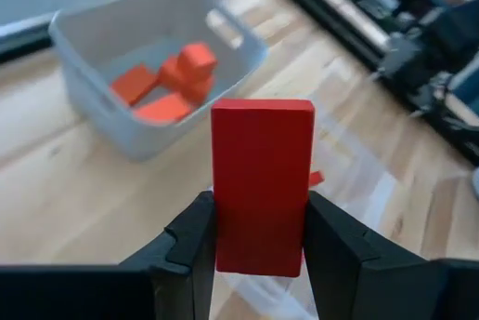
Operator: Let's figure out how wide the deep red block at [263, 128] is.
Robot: approximately 2.9 cm
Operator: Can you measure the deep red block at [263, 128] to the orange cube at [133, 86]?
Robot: approximately 28.0 cm
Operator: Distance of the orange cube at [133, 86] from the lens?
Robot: approximately 33.3 cm
